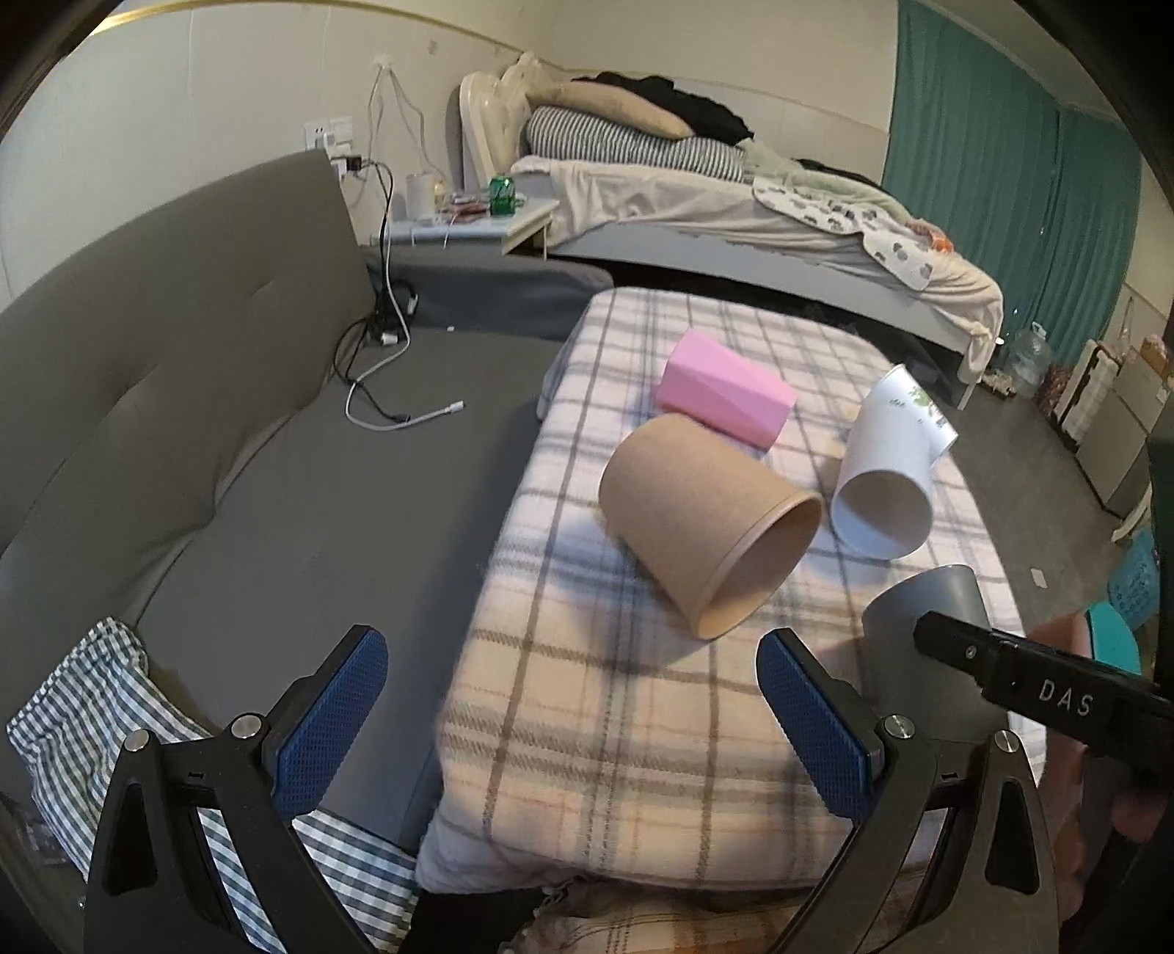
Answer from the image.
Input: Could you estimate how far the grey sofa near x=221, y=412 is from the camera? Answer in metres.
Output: Close to 0.527m.
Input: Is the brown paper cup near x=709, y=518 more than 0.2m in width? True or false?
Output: False
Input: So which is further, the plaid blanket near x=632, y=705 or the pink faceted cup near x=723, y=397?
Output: Probably the pink faceted cup.
